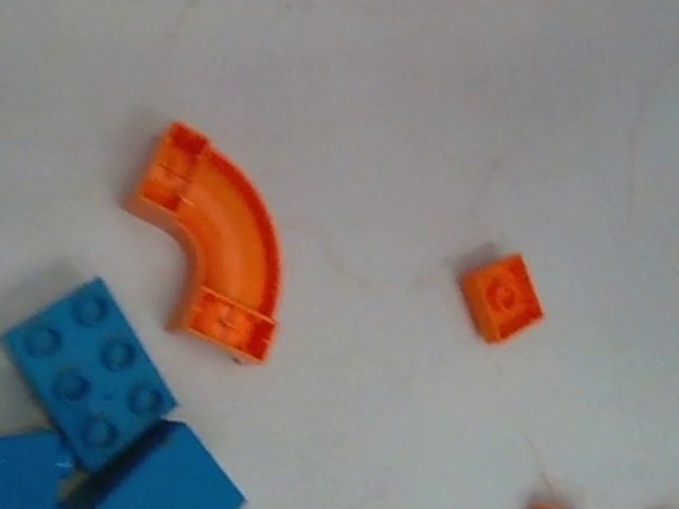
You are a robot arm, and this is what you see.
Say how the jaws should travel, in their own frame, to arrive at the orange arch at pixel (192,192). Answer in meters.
In the gripper's frame, the offset from the fingertips to the orange arch at pixel (192,192) is 0.052 meters to the left, 0.050 meters down and 0.151 meters forward.
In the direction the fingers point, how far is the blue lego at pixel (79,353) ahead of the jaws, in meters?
About 0.095 meters.
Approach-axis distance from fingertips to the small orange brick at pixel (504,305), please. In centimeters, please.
Looks like 19.2 centimeters.
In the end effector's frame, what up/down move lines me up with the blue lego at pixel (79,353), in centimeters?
The TCP, moving up or down in the gripper frame to center on the blue lego at pixel (79,353), needs to go 7.4 centimeters down.
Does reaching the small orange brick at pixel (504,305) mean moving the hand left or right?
For the small orange brick at pixel (504,305), it's right.
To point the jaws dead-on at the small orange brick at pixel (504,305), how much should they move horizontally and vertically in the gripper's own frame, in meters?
To line the gripper up with the small orange brick at pixel (504,305) in its own frame, it should move 0.074 meters to the right and 0.131 meters down.
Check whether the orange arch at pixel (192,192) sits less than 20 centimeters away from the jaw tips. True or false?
True.
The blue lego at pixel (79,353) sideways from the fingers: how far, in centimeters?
About 7.8 centimeters to the left.
